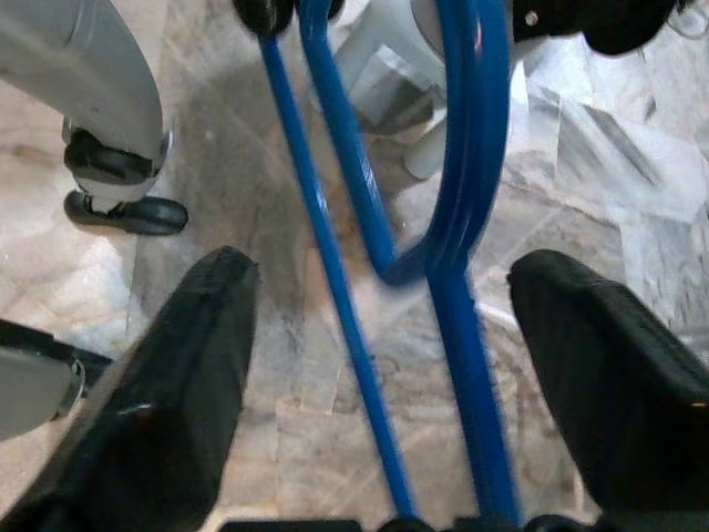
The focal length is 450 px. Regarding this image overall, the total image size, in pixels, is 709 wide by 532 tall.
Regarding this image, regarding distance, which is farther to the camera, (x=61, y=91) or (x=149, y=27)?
(x=149, y=27)

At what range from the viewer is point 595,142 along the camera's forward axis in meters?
1.272

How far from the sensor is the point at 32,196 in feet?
2.382

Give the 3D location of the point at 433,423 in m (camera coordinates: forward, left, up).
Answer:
(0.894, -0.159, -0.325)

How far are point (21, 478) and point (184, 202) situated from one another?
47.2 centimetres

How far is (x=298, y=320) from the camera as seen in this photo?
836 mm

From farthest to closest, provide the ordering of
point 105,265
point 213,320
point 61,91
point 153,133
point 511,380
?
point 511,380 → point 105,265 → point 153,133 → point 61,91 → point 213,320

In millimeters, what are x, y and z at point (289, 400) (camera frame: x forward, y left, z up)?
(806, 113, -251)

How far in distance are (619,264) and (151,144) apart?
1.185 metres

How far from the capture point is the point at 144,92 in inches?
14.60

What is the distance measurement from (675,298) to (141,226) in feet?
4.451

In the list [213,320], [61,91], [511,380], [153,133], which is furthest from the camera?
[511,380]

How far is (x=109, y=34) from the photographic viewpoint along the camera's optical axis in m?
0.296

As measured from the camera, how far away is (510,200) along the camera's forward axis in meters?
1.087

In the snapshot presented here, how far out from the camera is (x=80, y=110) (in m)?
0.333

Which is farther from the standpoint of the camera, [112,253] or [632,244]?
[632,244]

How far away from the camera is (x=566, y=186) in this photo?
118.1 cm

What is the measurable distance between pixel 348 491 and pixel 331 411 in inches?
5.65

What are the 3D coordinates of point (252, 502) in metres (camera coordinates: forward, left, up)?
(0.759, 0.170, -0.408)

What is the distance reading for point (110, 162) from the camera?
1.370 ft

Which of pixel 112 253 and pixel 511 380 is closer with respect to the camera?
pixel 112 253

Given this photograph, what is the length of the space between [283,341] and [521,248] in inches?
23.84

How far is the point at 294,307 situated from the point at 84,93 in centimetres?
56.7
